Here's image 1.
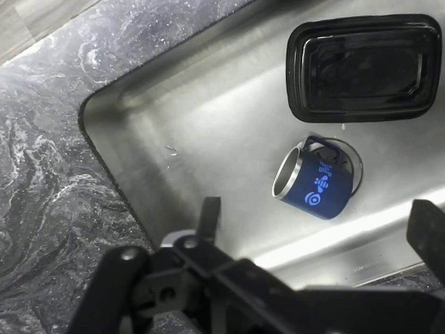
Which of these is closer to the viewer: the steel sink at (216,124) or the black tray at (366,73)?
black tray

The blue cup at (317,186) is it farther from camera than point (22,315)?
Nope

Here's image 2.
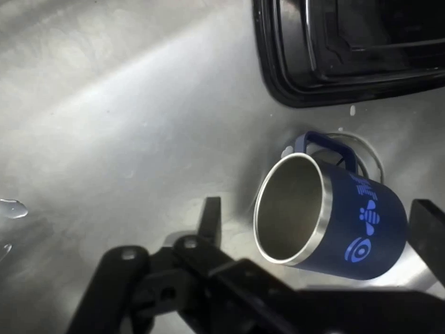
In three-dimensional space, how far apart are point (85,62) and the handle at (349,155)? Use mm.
228

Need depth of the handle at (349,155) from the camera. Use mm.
311

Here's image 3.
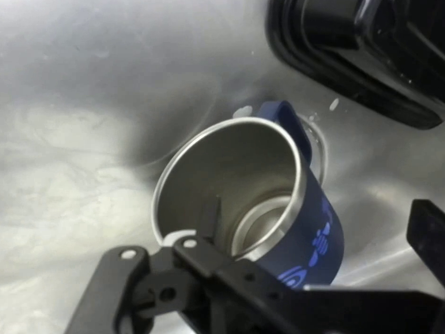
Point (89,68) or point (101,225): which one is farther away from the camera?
point (101,225)

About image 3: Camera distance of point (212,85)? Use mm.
200

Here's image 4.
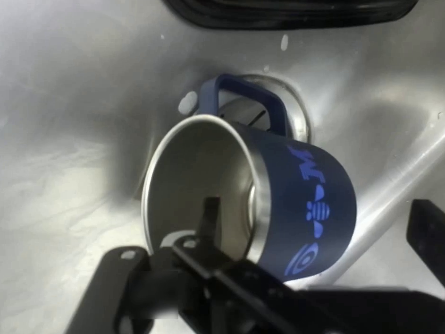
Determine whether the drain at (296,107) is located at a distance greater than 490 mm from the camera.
Nope

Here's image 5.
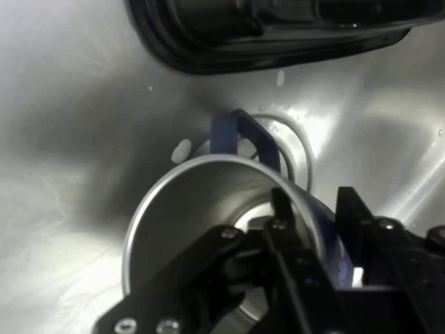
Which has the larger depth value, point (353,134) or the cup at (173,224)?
point (353,134)

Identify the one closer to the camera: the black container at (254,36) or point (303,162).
black container at (254,36)

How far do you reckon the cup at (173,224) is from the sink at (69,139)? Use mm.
68

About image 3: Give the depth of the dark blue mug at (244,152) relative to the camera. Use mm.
208

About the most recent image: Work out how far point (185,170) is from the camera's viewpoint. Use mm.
171

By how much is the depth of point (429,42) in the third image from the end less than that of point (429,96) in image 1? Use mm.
283

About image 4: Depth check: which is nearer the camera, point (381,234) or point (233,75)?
point (233,75)

